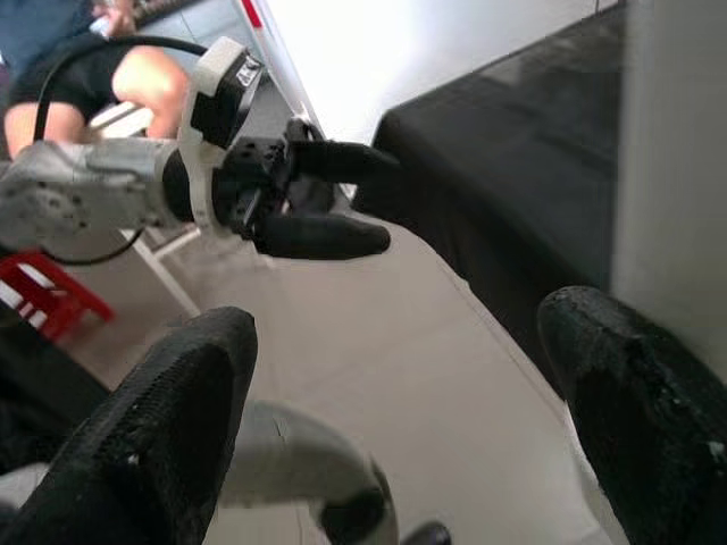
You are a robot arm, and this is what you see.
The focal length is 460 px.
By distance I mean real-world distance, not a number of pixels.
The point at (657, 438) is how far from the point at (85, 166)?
The actual distance between the point at (85, 166) and the point at (657, 438) is close to 12.4in.
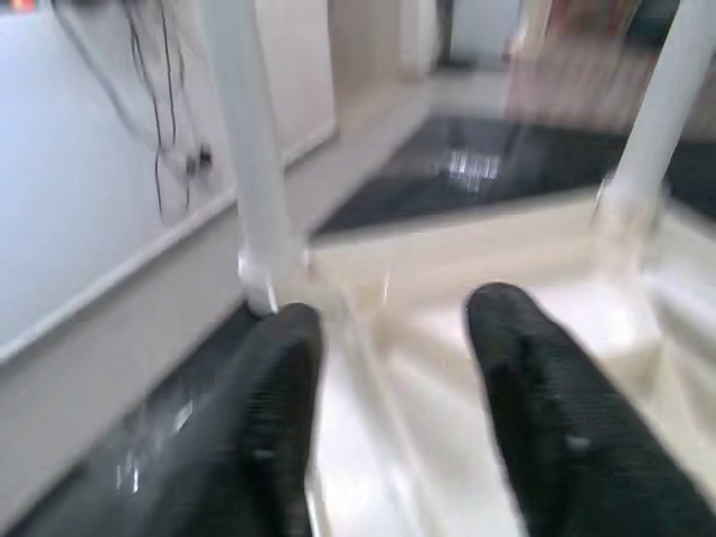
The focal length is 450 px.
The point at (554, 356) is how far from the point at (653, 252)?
The actual distance between the point at (653, 252) and the point at (554, 356) is close to 13.1in.
